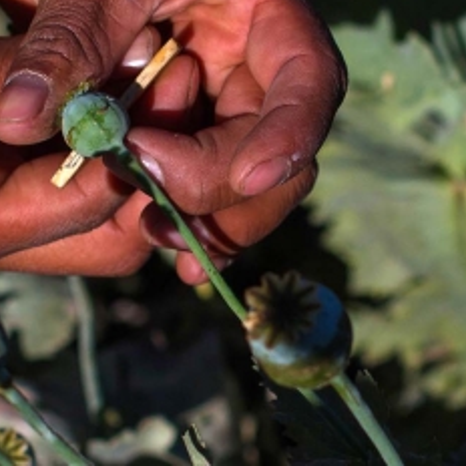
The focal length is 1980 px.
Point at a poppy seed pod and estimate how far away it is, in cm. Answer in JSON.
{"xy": [298, 330], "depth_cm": 53.4}
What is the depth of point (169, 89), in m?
0.679
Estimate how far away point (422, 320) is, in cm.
93.8
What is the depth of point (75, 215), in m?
0.668
